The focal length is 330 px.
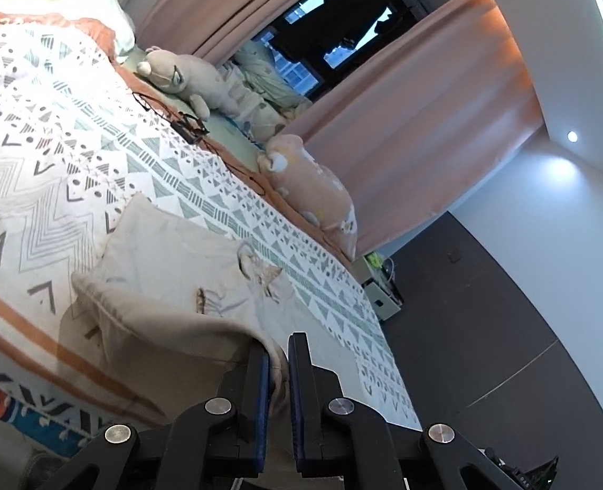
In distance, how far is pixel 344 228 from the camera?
1545 millimetres

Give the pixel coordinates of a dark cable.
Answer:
(190, 124)

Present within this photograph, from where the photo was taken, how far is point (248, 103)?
5.714 ft

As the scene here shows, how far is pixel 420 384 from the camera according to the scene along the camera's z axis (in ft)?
5.78

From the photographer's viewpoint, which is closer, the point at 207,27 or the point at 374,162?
the point at 207,27

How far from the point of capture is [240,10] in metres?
1.37

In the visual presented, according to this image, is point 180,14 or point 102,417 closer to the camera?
point 102,417

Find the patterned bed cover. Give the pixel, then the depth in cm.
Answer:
[62,145], 42.4 cm

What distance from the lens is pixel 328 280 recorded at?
113.6 centimetres

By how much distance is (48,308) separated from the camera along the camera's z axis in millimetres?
253

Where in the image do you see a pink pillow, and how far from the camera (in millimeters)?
(317, 192), 1454 millimeters

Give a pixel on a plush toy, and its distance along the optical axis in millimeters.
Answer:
[175, 73], 1090 millimeters

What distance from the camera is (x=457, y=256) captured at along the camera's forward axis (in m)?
2.12

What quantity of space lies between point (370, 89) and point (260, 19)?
29.45 inches

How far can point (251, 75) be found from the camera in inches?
69.12

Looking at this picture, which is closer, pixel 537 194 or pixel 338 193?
pixel 338 193

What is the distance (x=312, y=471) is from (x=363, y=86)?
6.511 ft

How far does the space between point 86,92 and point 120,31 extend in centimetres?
63.0

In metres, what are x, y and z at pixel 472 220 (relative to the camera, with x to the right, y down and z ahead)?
(1.303, -0.190, 2.211)

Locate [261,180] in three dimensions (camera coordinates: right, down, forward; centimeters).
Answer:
(-15.9, -25.9, 127.0)

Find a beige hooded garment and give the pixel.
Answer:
(179, 271)

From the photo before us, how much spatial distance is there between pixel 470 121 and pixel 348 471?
2394 millimetres
